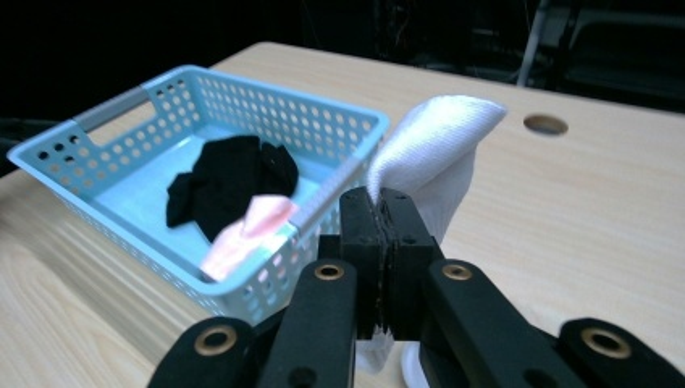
From this vantage point, how far off is the surface at (225, 210) (cm)? Tell me briefly.
Looks like 33.0 centimeters.
From where this photo was taken, how far away is the surface at (559, 285) (cm)? Tell me briefly.
27.1 centimeters.
What's the camera's distance to the surface at (42, 364) (cm)? Tell me briefly.
25.9 centimeters or so.
Note to self: check how much farther the surface at (663, 91) is from the camera than the surface at (235, 193). Use cm. Tell me briefly.
About 50.9 centimeters.
how far between the surface at (235, 193) and the surface at (663, 91)
Use cm. Tell me briefly.
My estimate is 105.3 centimeters.
Looking at this photo, what's the depth of the surface at (679, 125) (cm)? Tell me briefly.
40.3 centimeters or so.
From the camera's point of view, is the surface at (178, 196) more than 20 centimeters away?
yes
